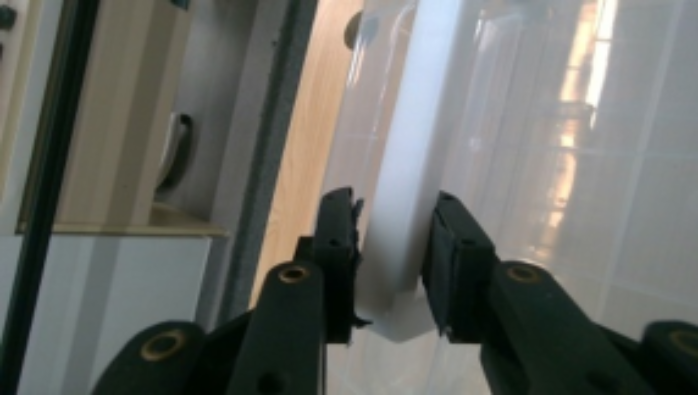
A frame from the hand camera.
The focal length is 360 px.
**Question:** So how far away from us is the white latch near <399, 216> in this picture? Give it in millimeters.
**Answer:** 90 millimeters

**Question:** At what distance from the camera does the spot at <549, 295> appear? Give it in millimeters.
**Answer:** 64 millimeters

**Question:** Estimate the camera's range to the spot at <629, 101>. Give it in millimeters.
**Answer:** 233 millimeters

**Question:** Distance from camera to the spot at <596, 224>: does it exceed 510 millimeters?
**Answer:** no

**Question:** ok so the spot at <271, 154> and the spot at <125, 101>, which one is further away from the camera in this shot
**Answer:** the spot at <271, 154>

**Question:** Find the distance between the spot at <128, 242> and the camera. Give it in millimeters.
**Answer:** 1217 millimeters

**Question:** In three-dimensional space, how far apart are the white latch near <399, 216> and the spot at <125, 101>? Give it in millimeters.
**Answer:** 1325 millimeters

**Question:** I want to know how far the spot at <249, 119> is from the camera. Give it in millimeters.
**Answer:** 1501 millimeters

